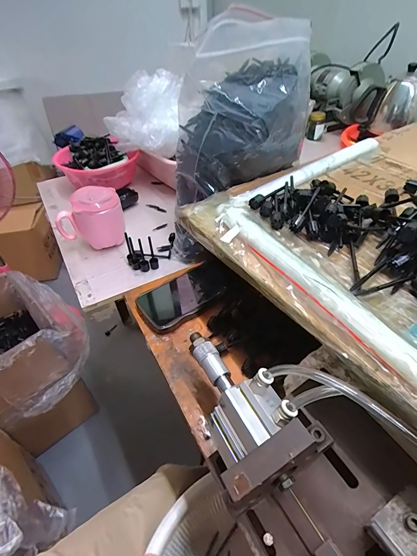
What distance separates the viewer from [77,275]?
53.3 cm

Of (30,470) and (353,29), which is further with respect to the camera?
(353,29)

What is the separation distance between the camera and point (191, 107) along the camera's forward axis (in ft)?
1.504

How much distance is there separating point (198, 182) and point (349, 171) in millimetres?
219

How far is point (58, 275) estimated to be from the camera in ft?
5.137

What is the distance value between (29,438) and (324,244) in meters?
1.010

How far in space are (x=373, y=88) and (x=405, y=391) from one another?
0.843 m

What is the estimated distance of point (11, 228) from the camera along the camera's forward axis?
1.363 meters

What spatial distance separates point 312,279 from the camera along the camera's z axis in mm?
277

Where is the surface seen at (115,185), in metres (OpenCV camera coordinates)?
(-0.214, -0.213, 0.717)

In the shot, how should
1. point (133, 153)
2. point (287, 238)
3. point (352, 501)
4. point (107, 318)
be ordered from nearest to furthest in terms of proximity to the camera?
point (352, 501), point (287, 238), point (133, 153), point (107, 318)

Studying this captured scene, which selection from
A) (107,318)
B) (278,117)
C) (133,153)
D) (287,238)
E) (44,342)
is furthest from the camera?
(107,318)

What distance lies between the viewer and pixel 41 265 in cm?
150.2

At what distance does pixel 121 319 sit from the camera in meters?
1.345

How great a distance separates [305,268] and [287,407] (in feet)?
0.403

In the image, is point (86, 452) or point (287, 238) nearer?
point (287, 238)

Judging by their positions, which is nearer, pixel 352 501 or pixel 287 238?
pixel 352 501

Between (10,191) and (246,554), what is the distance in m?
1.069

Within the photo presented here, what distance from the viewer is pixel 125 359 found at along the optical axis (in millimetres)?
1269

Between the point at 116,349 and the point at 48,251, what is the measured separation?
0.626m

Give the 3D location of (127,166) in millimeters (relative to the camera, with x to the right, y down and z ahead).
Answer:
(-179, -247, 689)

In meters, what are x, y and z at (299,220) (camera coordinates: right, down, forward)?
(0.099, -0.063, 0.341)

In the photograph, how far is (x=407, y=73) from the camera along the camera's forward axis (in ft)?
2.498
